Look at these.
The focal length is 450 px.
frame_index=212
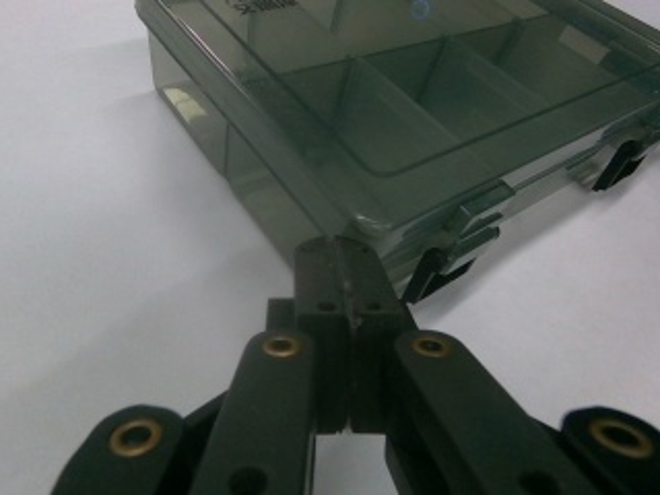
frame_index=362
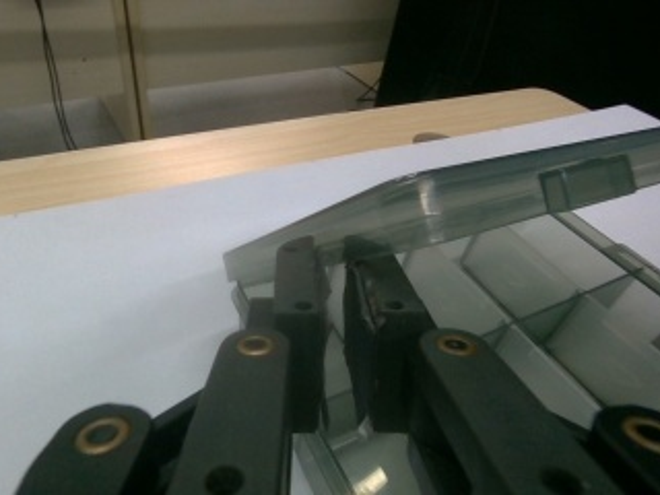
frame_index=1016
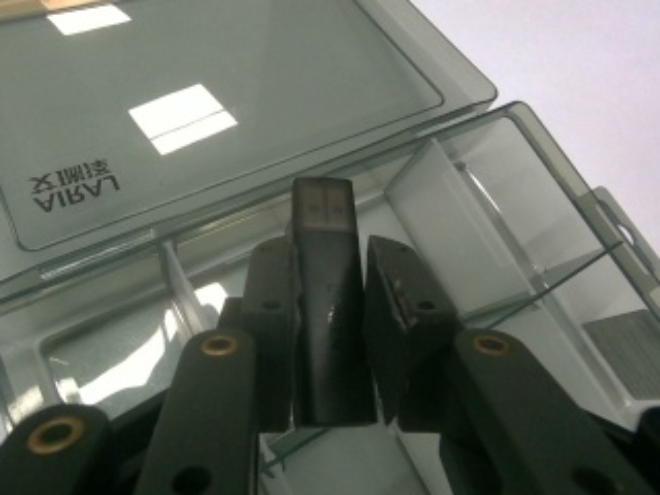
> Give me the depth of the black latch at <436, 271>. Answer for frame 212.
It's about 4.4 in away.
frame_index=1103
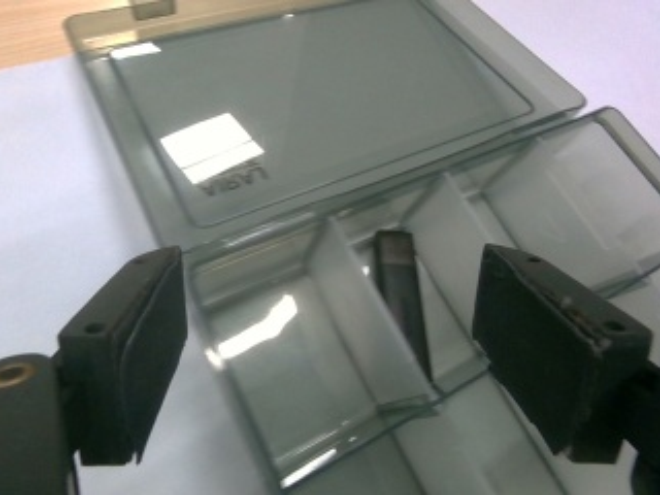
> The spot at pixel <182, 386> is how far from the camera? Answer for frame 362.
It's roughly 7.4 in from the lens.
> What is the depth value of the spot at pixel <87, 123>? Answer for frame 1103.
7.0 in or so.
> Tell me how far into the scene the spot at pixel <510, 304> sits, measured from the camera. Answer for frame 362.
Somewhere near 8.1 in.
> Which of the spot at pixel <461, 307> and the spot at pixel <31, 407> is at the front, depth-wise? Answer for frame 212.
The closer one is the spot at pixel <31, 407>.
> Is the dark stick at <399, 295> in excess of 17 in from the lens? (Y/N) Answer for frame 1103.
N
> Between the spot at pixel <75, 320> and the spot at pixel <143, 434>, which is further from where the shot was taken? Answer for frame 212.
The spot at pixel <75, 320> is the more distant one.
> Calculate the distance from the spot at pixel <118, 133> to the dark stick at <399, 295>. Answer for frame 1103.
I get 5.2 in.
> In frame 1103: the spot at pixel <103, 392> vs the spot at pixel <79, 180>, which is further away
Probably the spot at pixel <79, 180>.
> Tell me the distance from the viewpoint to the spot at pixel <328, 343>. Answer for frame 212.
3.0 in, roughly.
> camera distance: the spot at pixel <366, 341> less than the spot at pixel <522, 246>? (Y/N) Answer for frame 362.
Y
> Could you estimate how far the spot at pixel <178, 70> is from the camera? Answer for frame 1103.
About 7.9 in.
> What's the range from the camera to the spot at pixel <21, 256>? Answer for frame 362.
That's 8.9 in.
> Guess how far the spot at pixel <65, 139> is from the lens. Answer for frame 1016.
6.3 in from the camera.
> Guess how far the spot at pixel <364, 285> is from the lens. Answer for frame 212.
I'd say 3.3 in.
